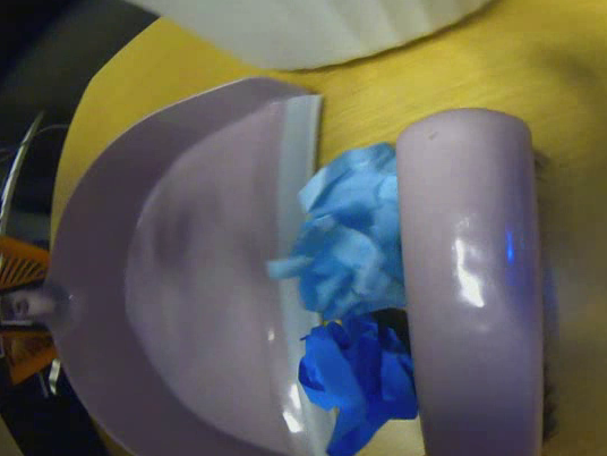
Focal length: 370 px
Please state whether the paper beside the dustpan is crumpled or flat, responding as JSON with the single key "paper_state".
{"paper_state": "crumpled"}
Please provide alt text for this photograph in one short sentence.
A brush pushes crumpled blue paper towards a pale purple dustpan on a yellowish table.
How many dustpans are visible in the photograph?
One dustpan
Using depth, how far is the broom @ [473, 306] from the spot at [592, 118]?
Around 5.5 in, point to point.
